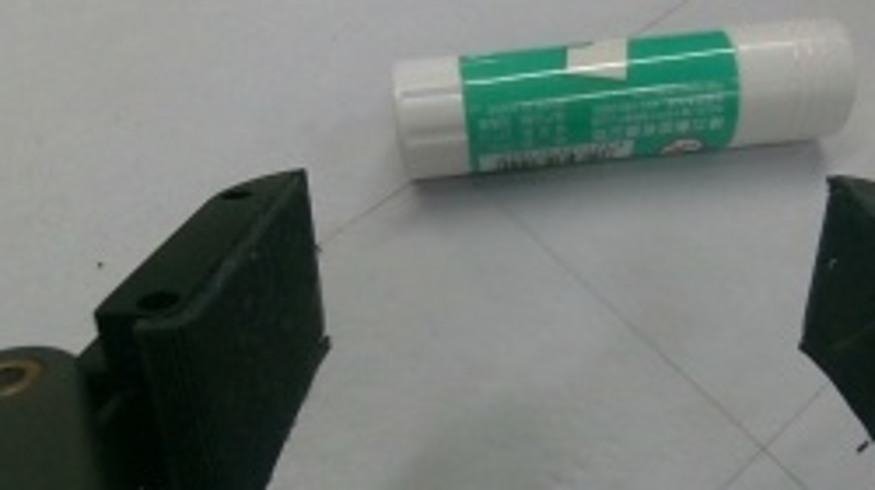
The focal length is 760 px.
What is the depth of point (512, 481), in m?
0.139
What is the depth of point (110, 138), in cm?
18.0
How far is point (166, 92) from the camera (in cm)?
18.7
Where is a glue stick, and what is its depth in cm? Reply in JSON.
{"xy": [743, 85], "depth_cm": 15.8}
